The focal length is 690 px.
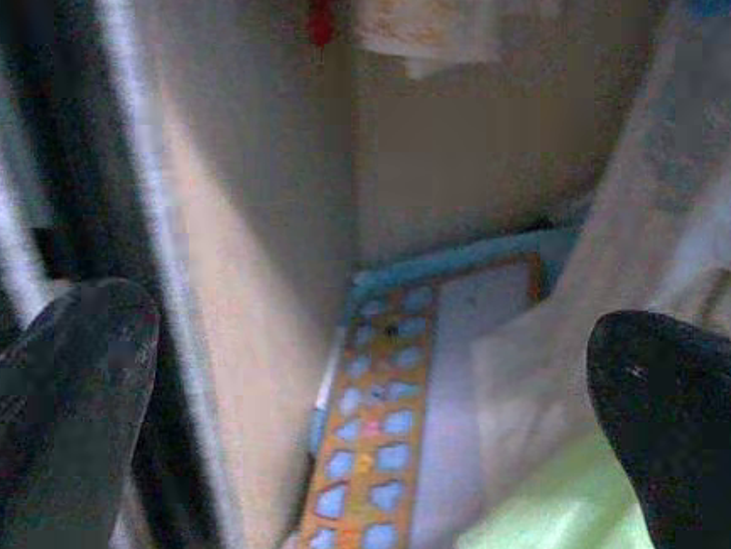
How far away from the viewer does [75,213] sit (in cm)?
22.9

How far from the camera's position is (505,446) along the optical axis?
0.526m

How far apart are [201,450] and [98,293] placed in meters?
0.213

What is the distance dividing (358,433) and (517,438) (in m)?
0.153

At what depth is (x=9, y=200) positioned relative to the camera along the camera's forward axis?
211 mm

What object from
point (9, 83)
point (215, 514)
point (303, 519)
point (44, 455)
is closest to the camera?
point (44, 455)

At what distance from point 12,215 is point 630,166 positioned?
1.282 feet

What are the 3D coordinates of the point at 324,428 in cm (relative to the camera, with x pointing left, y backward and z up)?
(3.9, -64.0, -14.5)

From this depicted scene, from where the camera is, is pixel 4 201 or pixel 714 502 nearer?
pixel 714 502

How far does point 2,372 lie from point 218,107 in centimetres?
38.1

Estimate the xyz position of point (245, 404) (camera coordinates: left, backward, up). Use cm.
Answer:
(8.9, -50.1, -9.6)

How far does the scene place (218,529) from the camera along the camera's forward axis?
31.6cm

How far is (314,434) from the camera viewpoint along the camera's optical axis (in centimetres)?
64.6

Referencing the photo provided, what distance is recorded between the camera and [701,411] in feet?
0.249

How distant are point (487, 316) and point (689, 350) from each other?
1.887ft

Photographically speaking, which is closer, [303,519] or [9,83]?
[9,83]

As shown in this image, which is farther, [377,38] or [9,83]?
[377,38]

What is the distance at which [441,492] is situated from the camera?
531 millimetres

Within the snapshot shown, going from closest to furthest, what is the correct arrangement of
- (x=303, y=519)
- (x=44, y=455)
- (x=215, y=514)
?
(x=44, y=455) → (x=215, y=514) → (x=303, y=519)

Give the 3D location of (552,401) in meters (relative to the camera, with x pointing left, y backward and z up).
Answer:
(-0.137, -0.510, -0.094)

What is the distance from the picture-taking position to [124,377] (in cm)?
8.4

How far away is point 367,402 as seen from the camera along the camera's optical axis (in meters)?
0.637

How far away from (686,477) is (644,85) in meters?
0.436
